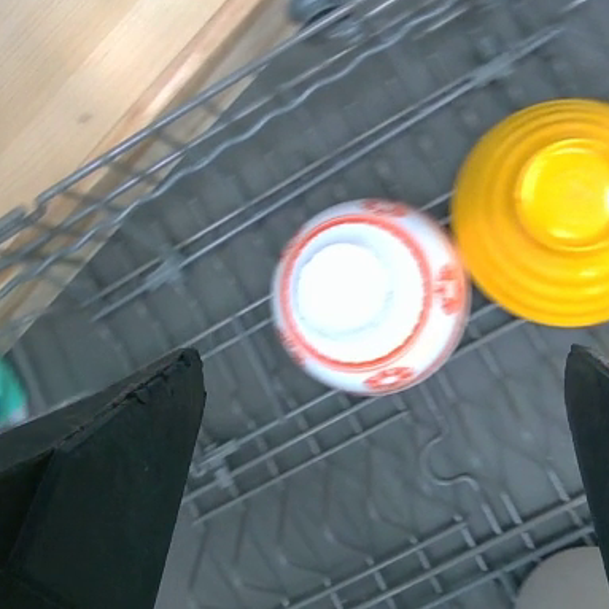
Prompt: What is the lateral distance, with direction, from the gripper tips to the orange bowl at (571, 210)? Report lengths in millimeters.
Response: right 92 mm

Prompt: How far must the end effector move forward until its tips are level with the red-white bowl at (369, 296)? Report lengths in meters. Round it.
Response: approx. 0.11 m

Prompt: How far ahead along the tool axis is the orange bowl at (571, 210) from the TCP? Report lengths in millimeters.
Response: approx. 140 mm

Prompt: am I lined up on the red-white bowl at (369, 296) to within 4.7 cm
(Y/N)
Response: N

